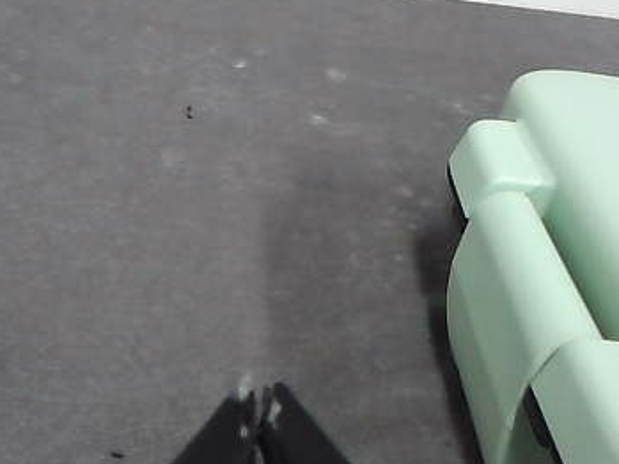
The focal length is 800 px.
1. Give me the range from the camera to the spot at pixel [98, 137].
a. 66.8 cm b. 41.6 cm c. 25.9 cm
b. 41.6 cm
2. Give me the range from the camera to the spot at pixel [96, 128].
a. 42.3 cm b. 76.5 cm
a. 42.3 cm
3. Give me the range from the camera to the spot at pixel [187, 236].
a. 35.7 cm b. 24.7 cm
a. 35.7 cm
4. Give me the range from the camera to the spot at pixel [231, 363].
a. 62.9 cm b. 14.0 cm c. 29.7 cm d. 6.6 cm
c. 29.7 cm
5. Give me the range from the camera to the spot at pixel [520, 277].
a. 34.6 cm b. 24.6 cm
b. 24.6 cm
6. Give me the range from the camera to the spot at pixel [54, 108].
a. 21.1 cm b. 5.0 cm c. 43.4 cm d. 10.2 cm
c. 43.4 cm
